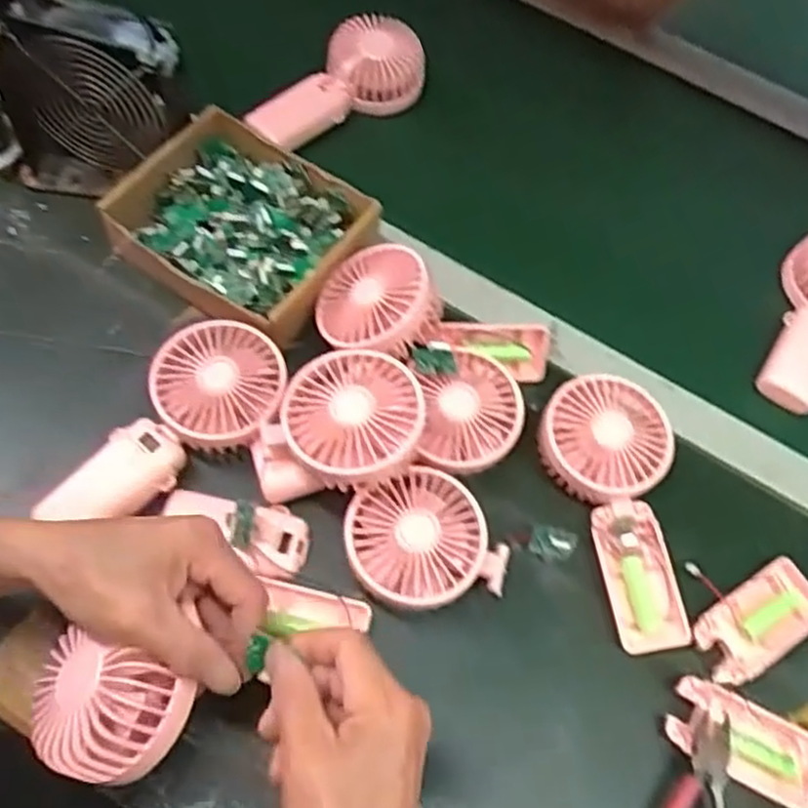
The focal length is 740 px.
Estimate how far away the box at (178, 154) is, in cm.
57.7
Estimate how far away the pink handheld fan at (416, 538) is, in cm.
48.8
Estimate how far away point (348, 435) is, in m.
0.455
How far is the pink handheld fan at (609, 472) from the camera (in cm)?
52.5
